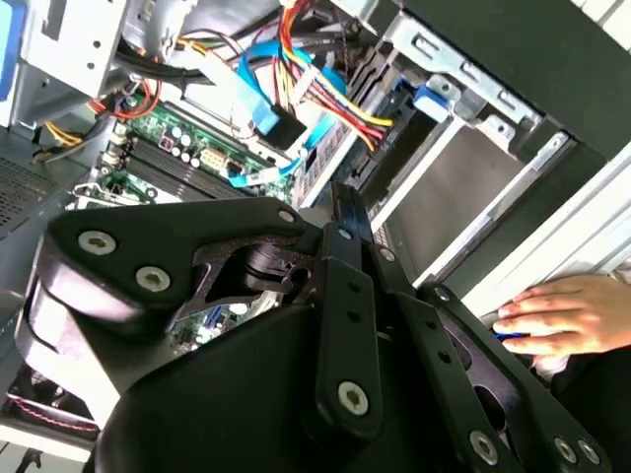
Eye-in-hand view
Work out which of the spot at [469, 192] and the spot at [523, 127] is closer to the camera. Answer: the spot at [523, 127]
Say the depth of the spot at [389, 397]. Measure in mm. Answer: about 78 millimeters
For this image, determine the depth of the spot at [162, 212]. Measure in mm. Answer: about 88 millimeters
Hey, which is nearer the camera, the spot at [116, 61] or the spot at [567, 445]? Answer: the spot at [567, 445]
Tell me the distance from the viewpoint to the spot at [65, 360]. Measure in mm. Answer: about 72 millimeters
how far is the spot at [389, 397] from the spot at [116, 61] in real life
Measure in mm. Answer: about 249 millimeters
